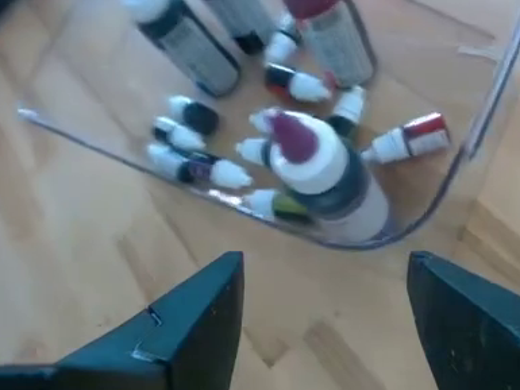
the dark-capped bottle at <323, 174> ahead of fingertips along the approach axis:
69mm
